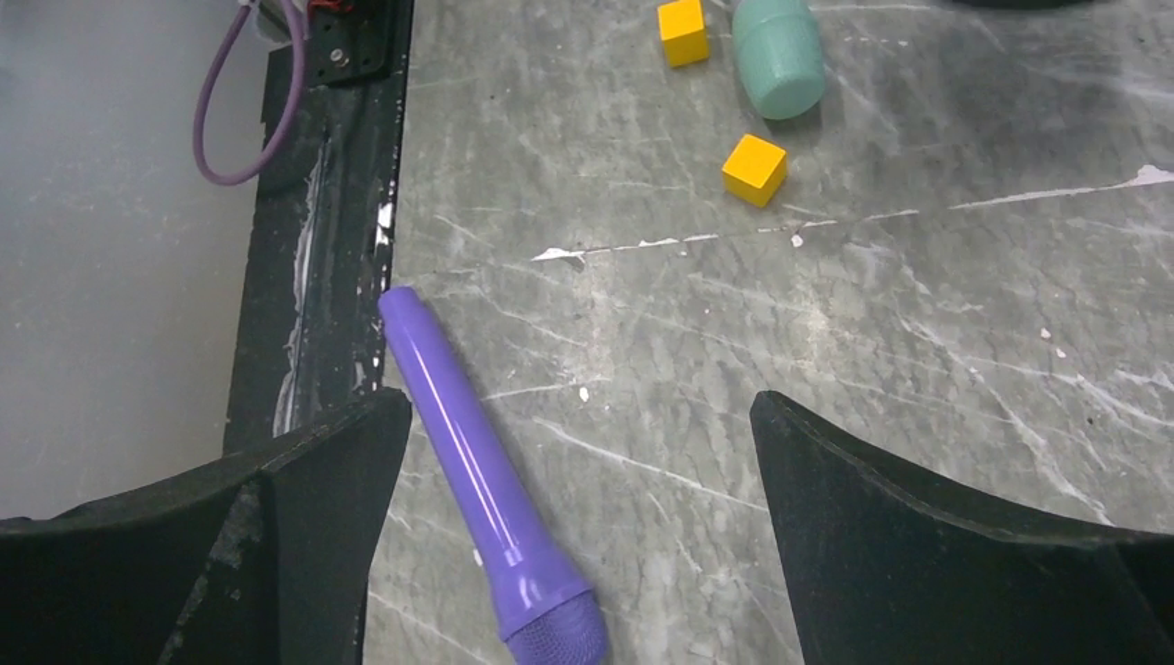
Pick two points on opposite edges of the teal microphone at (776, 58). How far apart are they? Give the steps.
Actual size ≈ 4.2 cm
Edges: (737, 62), (821, 54)
Size in pixels = √((821 − 737)² + (62 − 54)²) = 84 px
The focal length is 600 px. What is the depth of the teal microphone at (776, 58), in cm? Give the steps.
Depth = focal length × actual size / size in pixels = 600 × 4.2 / 84 = 30.0 cm
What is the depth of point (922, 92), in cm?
32.2
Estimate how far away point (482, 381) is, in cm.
35.8
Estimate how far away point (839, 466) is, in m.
0.10
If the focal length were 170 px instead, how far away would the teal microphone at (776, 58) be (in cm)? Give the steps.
Depth = focal length × actual size / size in pixels = 170 × 4.2 / 84 = 8.5 cm
